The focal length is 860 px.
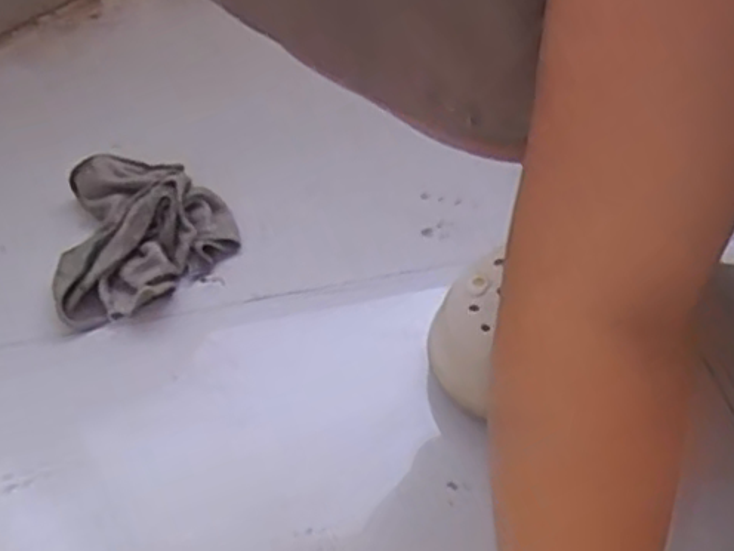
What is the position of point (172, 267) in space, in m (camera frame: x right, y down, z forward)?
(-0.154, -0.007, 0.678)

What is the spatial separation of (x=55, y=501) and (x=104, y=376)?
0.095 m

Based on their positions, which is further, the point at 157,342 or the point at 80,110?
the point at 80,110

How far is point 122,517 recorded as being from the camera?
55.5 centimetres

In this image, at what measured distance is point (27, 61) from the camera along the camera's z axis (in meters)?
0.877

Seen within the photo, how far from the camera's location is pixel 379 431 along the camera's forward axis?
602 mm

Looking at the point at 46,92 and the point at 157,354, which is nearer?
the point at 157,354

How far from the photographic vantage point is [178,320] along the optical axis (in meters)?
0.659

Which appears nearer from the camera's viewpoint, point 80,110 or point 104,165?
point 104,165

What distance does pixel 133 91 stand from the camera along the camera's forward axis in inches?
35.59

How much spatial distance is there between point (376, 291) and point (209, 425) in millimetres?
166

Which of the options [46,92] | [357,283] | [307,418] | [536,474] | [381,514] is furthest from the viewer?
[46,92]

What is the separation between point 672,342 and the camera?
0.996 ft

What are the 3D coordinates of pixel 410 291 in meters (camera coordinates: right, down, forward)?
(0.034, 0.012, 0.670)

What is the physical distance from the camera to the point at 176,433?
1.956 ft

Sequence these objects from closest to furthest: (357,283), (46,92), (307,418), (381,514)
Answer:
(381,514) < (307,418) < (357,283) < (46,92)

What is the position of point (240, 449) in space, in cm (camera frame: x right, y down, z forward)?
(-8.7, 12.0, 59.4)

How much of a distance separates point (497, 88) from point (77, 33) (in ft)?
2.335

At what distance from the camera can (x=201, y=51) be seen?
926mm

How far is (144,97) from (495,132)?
63.3cm

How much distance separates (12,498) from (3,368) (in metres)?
0.110

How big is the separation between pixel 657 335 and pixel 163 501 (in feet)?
1.232

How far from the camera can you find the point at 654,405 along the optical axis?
304mm
